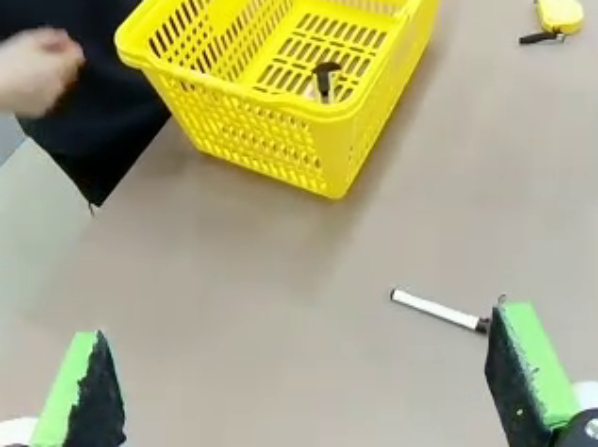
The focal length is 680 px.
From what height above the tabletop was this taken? 24 inches
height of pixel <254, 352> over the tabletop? 0 inches
